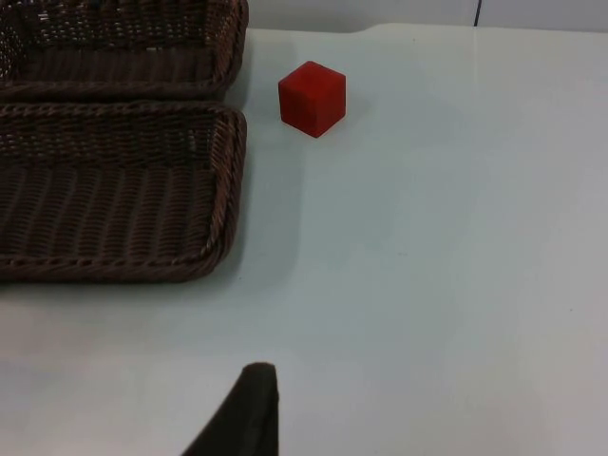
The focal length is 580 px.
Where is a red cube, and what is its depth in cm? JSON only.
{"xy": [312, 97], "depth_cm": 55.9}
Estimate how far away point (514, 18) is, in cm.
70.1
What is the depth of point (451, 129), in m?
0.595
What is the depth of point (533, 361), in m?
0.424
